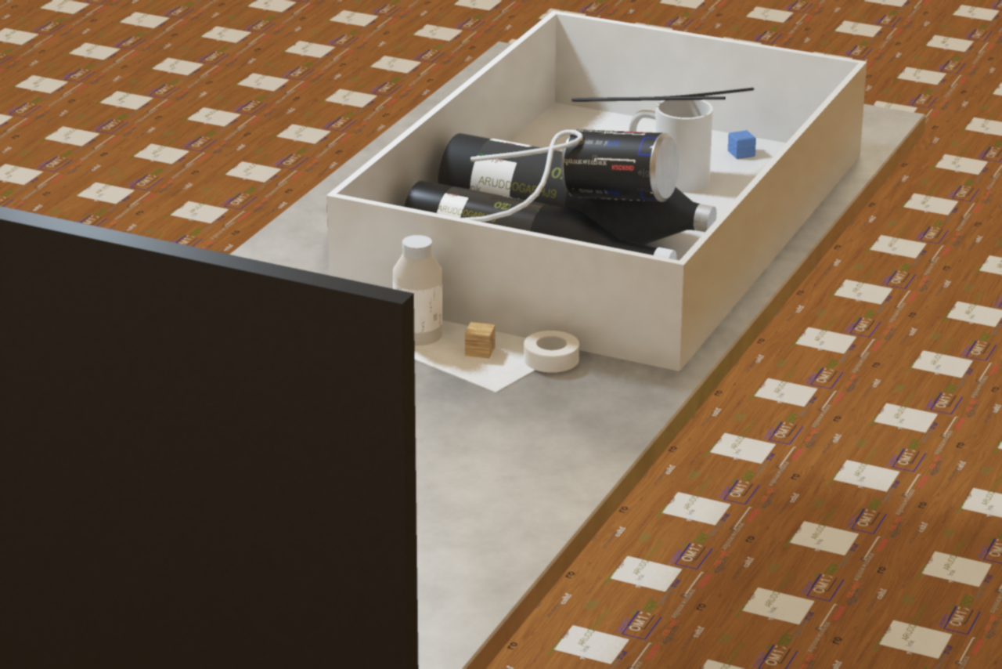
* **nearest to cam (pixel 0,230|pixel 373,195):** pixel 0,230
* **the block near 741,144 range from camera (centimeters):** 328
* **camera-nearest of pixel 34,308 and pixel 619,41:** pixel 34,308
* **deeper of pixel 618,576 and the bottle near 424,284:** pixel 618,576
